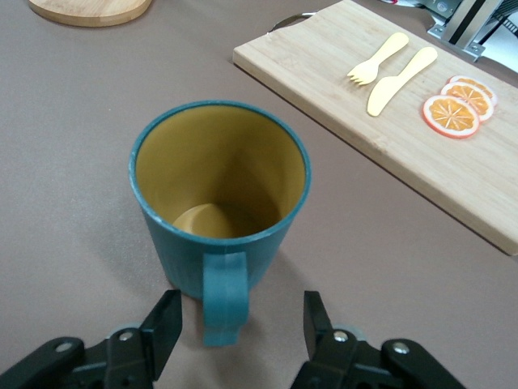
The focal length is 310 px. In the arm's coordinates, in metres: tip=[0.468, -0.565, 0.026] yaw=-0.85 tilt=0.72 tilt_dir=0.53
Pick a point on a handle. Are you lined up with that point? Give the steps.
Handle: at (225, 275)
Going straight down, the gripper lands at: (241, 316)
Offset right in the image ~ -0.012 m
Offset up in the image ~ 0.001 m
Image right, in the arm's axes = (cos(yaw), sin(yaw)) = (cos(-0.85), sin(-0.85)) = (0.660, -0.751)
Image up, in the arm's axes = (-sin(yaw), cos(yaw)) = (0.751, 0.660)
Move = offset right * image right + offset up * image up = -0.012 * (0.660, -0.751) + 0.001 * (0.751, 0.660) = (-0.007, 0.010) m
Target = tip + move = (0.468, -0.565) + (-0.007, 0.010) = (0.461, -0.555) m
Distance to move = sqrt((-0.007)**2 + 0.010**2) = 0.012 m
Lined up (within 0.02 m)? 0.012 < 0.02, so yes
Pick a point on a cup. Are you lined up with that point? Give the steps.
Cup: at (220, 170)
Going straight down, the gripper lands at: (241, 316)
Offset right in the image ~ -0.018 m
Offset up in the image ~ 0.086 m
Image right, in the arm's axes = (cos(yaw), sin(yaw)) = (cos(-0.85), sin(-0.85)) = (0.660, -0.751)
Image up, in the arm's axes = (-sin(yaw), cos(yaw)) = (0.751, 0.660)
Move = offset right * image right + offset up * image up = -0.018 * (0.660, -0.751) + 0.086 * (0.751, 0.660) = (0.053, 0.070) m
Target = tip + move = (0.468, -0.565) + (0.053, 0.070) = (0.521, -0.495) m
Distance to move = sqrt(0.053**2 + 0.070**2) = 0.088 m
Lined up (within 0.02 m)? 0.088 >= 0.02, so no
